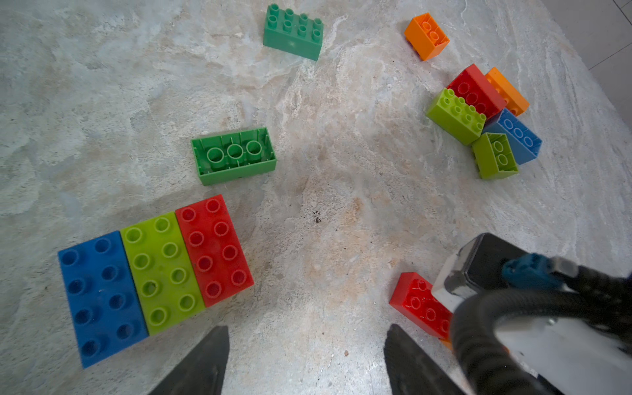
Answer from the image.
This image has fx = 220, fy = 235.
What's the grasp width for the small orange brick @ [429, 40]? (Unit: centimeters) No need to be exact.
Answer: 5
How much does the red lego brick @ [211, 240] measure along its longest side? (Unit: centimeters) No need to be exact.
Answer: 6
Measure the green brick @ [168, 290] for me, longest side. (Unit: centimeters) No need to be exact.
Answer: 6
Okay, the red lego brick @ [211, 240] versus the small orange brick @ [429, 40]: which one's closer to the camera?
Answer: red lego brick
